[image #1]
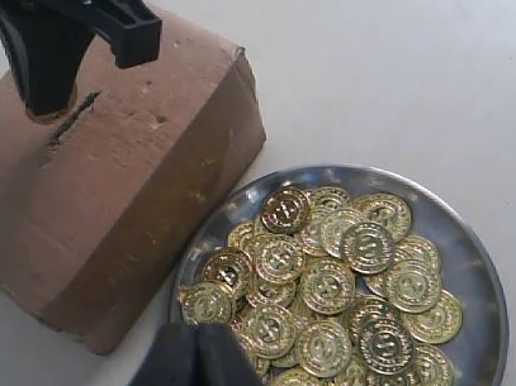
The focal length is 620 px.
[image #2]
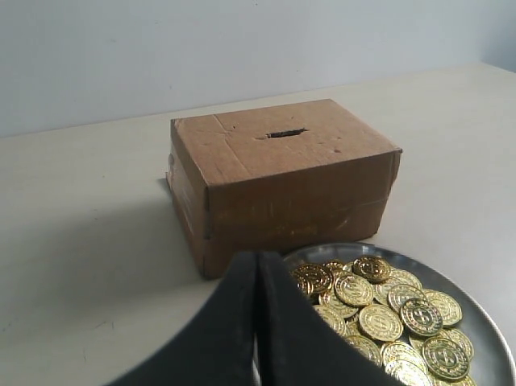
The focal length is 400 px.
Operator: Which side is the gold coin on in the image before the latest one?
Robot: right
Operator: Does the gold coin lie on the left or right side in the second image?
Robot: right
